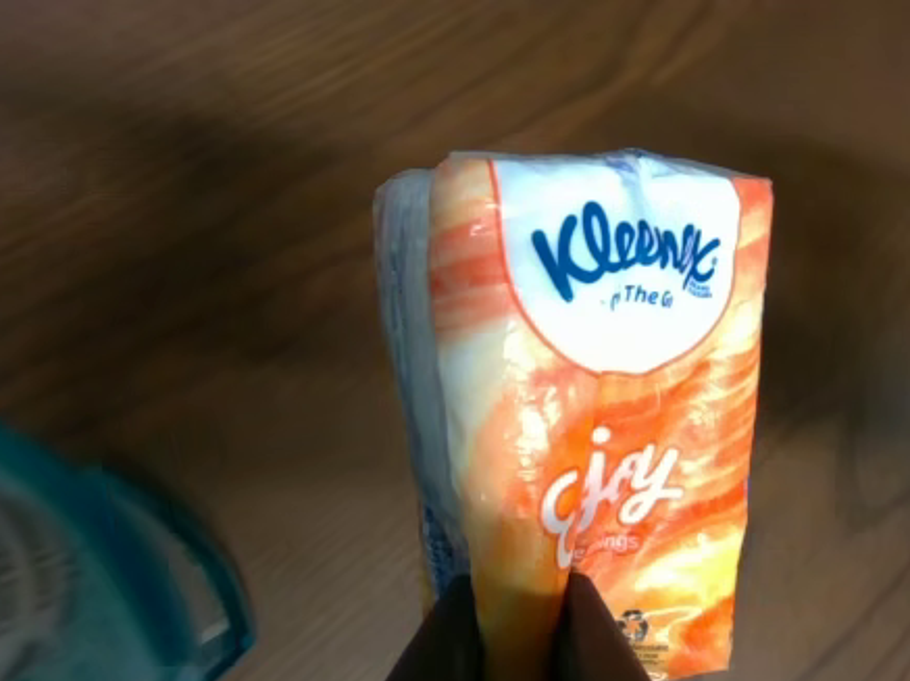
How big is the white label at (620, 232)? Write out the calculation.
Physical size ~ 2.9 cm
Endpoints: (616, 156), (630, 374)
Size in pixels = sqrt((630 - 616)**2 + (374 - 156)**2) = 218 px
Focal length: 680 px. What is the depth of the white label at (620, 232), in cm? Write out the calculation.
Distance = focal length * physical size / size in pixels = 680 * 2.9 / 218 = 9.0 cm
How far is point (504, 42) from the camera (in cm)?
31.9
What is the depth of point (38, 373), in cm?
23.4
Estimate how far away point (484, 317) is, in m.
0.08
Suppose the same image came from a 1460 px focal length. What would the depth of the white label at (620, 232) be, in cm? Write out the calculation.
Distance = focal length * physical size / size in pixels = 1460 * 2.9 / 218 = 19.4 cm
